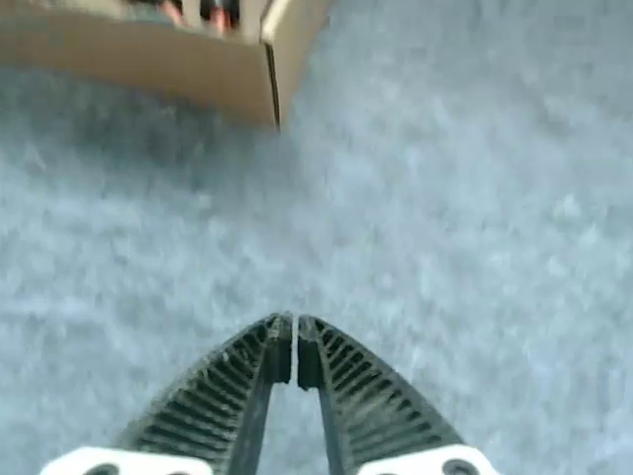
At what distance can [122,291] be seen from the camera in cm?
16.1

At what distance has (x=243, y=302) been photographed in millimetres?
161

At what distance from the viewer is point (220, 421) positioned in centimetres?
8.5

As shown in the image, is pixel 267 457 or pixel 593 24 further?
pixel 593 24

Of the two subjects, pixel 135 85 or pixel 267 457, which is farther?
pixel 135 85

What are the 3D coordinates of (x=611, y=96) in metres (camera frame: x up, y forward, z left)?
(0.064, 0.202, -0.129)

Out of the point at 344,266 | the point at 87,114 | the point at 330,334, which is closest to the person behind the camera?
the point at 330,334

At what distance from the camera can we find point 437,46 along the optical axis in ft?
0.691

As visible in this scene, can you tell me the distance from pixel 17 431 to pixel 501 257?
0.177 m

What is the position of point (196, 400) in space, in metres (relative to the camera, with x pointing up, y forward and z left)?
(-0.033, 0.091, 0.027)

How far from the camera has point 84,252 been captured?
0.545 ft

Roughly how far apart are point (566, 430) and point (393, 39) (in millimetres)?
177

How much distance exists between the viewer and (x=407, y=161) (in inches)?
7.28

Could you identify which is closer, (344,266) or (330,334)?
(330,334)

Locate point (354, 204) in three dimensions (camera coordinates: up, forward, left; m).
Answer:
(0.013, 0.177, -0.011)

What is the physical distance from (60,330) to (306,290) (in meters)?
0.086

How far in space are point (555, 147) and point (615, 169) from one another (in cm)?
2.6

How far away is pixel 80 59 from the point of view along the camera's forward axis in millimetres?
184

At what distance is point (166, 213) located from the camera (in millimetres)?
173

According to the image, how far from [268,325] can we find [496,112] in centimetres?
14.2

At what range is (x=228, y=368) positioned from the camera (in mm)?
100

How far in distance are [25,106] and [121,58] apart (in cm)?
5.3

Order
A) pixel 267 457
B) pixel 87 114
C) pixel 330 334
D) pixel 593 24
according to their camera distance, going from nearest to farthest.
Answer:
1. pixel 330 334
2. pixel 267 457
3. pixel 87 114
4. pixel 593 24
